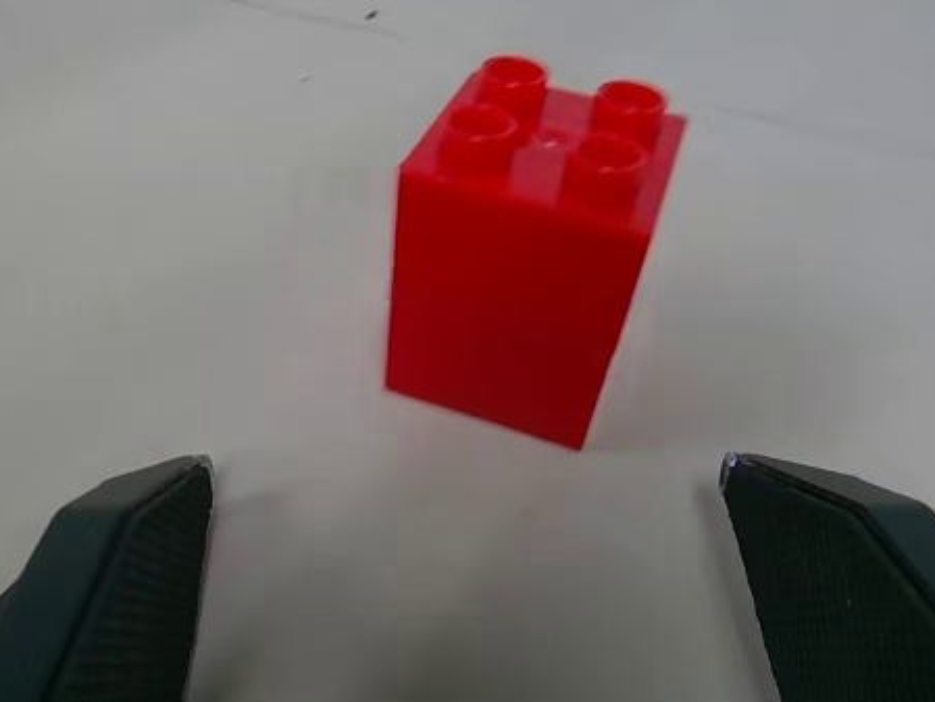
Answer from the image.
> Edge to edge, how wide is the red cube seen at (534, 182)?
roughly 1.2 in
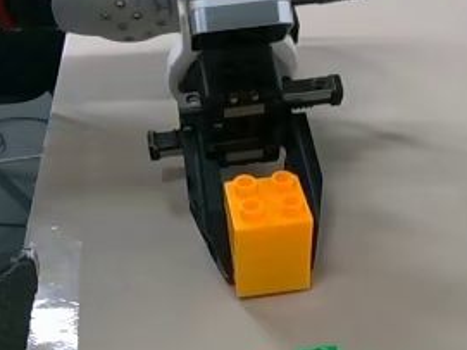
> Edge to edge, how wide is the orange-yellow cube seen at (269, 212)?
roughly 1.3 in
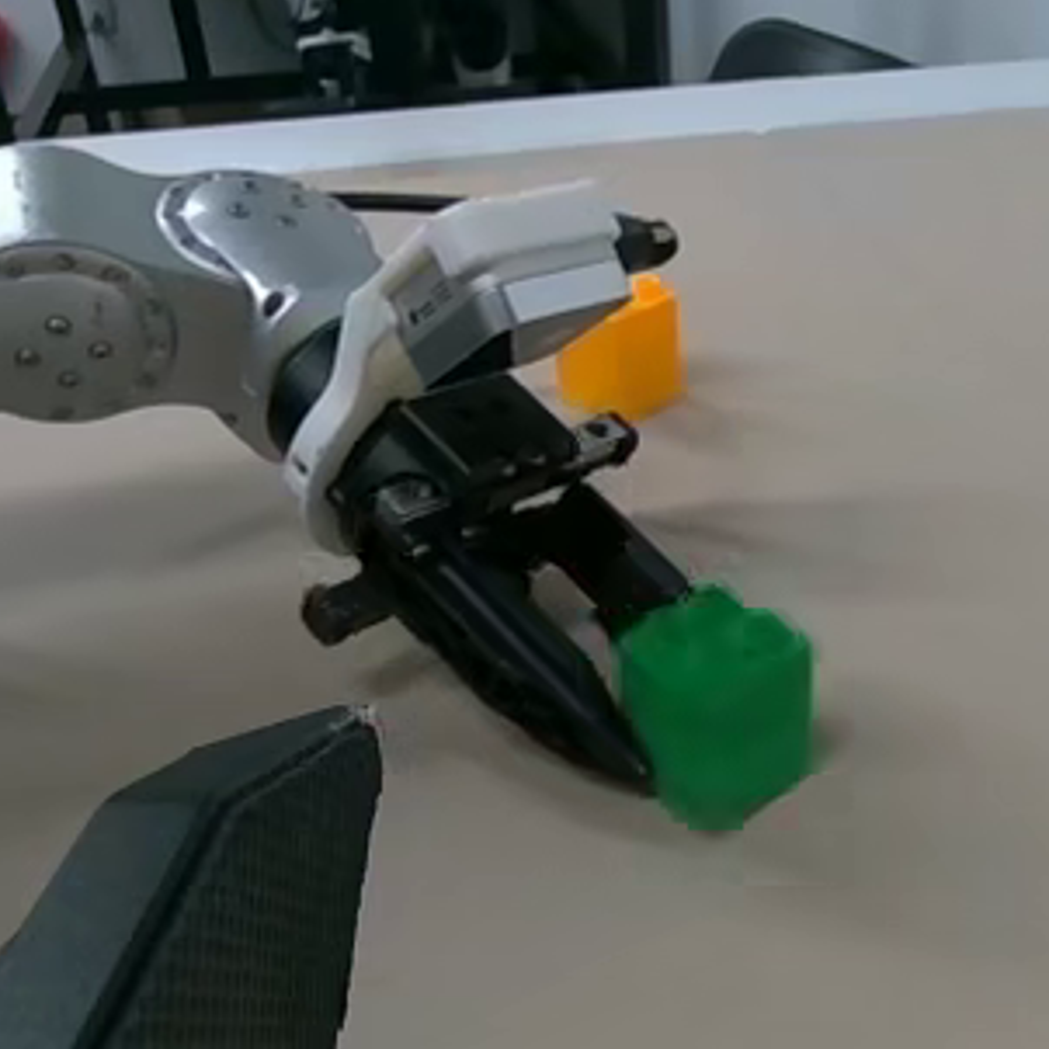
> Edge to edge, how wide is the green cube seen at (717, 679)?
roughly 1.6 in
